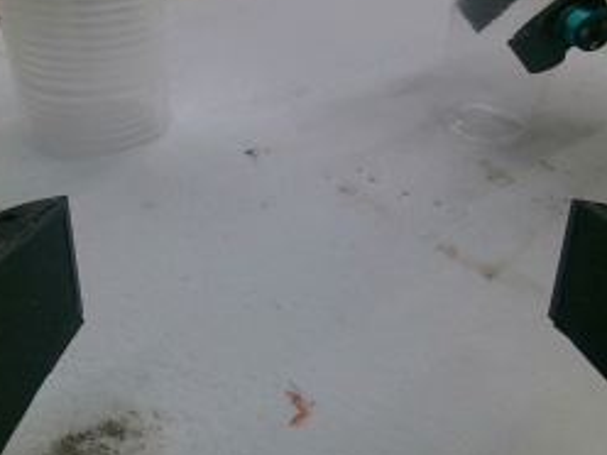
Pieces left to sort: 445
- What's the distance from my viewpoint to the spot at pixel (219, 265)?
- 19.1 cm.
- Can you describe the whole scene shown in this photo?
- A pale, stained surface is seen between two dark gripper fingers at the left and right edges. A ribbed translucent container stands at the upper left, and a clear cup-like container is at the upper right beside a dark tool-like part with a teal section. A small orange-red scrap and some dark specks lie on the surface.
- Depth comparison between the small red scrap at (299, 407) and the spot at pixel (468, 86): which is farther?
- The spot at pixel (468, 86).
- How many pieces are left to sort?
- 445 pieces
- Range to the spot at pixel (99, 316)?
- 16.6 cm.
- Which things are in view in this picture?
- A ribbed translucent container, a clear cup-like container, a dark part with a teal section, a small orange-red scrap, dark specks and two dark gripper fingers.
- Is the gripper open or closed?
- It is open.
